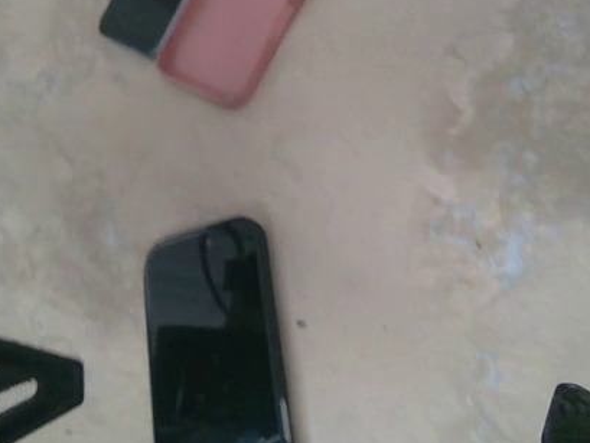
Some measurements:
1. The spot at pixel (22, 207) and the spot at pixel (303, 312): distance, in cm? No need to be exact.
About 23 cm.
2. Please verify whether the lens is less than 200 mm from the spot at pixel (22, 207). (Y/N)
N.
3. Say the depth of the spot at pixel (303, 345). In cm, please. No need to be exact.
About 26 cm.
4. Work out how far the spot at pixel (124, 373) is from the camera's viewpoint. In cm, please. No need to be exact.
About 30 cm.
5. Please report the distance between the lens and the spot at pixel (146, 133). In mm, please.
About 339 mm.
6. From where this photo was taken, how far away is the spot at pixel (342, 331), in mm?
About 251 mm.
